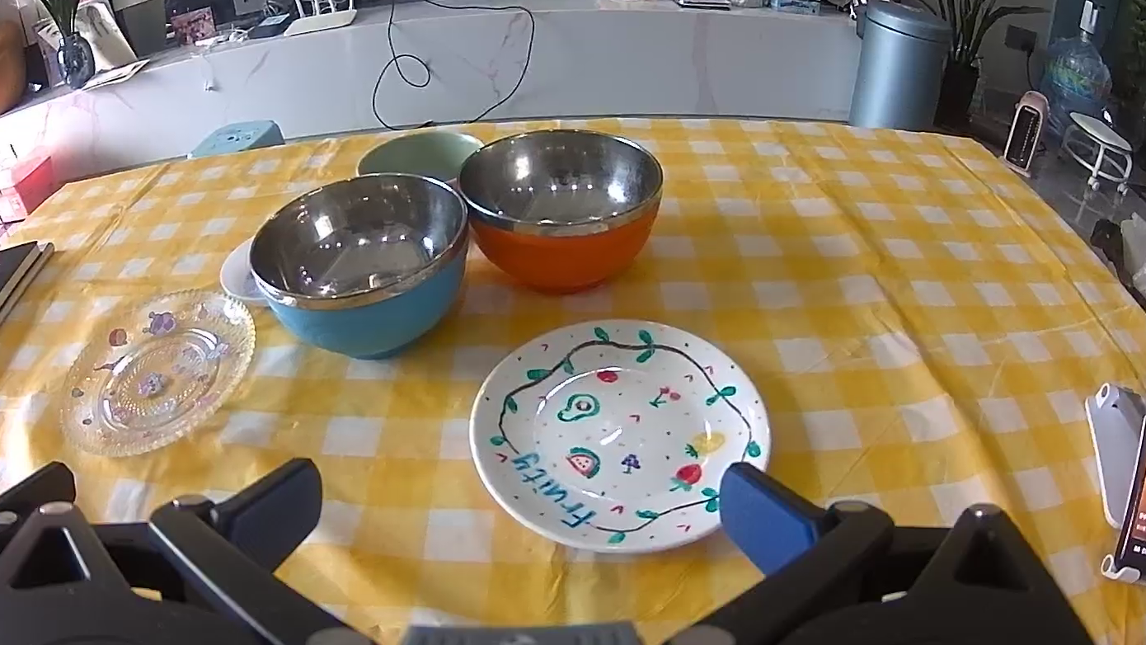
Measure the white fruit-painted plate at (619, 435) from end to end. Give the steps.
Actual size ≈ 14.9 cm
Opposite edges: (470, 449), (770, 426)
Size in the image = sqrt((770 - 470)^2 + (449 - 426)^2) = 301 px
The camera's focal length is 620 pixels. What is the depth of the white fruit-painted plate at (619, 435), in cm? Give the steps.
Distance from the camera = focal length * actual size / size in the image = 620 * 14.9 / 301 = 30.7 cm
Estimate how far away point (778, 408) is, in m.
0.32
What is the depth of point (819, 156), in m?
0.54
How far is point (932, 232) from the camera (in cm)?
43.9
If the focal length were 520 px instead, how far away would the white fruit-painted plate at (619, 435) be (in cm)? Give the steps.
Distance from the camera = focal length * actual size / size in the image = 520 * 14.9 / 301 = 25.7 cm
